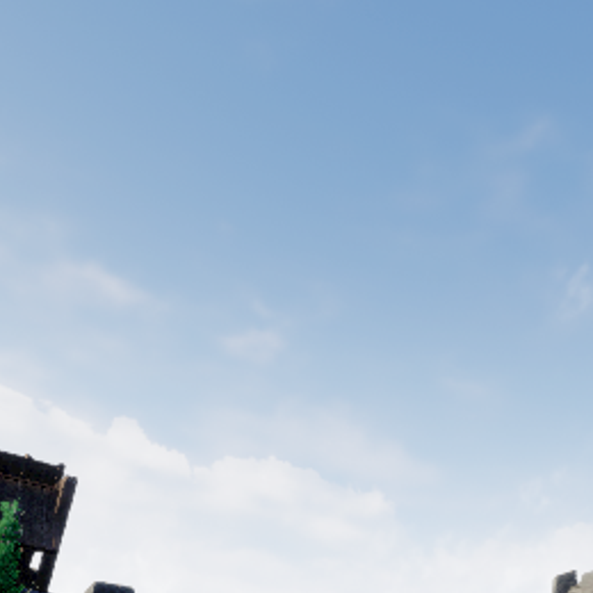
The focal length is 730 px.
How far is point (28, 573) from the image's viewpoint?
74.5 ft

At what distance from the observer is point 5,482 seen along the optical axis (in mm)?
21200

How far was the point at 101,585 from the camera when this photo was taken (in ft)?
77.5

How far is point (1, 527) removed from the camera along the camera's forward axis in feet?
42.0

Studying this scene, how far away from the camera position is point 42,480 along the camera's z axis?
72.3ft

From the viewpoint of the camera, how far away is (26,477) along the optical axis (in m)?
21.8
